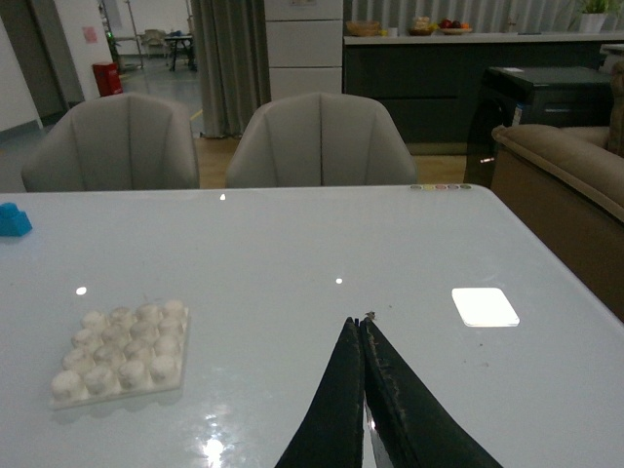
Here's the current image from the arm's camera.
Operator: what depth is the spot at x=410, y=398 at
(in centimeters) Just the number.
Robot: 7.1
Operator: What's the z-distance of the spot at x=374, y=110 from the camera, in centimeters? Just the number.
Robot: 94.3
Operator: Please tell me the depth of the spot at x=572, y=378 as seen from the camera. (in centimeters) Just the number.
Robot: 42.8
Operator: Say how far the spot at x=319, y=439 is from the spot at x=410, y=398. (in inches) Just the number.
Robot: 0.7
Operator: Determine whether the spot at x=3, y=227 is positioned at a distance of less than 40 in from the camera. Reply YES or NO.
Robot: YES
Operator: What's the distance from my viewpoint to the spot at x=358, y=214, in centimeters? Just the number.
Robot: 78.4
